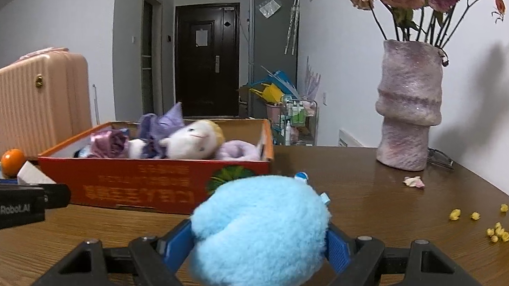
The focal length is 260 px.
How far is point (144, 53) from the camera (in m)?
3.33
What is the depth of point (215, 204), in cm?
13.8
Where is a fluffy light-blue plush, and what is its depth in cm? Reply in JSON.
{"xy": [259, 232], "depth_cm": 11.5}
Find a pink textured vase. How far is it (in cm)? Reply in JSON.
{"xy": [409, 102], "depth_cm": 39.2}
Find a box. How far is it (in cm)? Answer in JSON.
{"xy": [165, 184], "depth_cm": 28.0}
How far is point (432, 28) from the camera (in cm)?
33.2
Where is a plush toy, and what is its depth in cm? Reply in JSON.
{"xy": [235, 149], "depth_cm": 36.6}
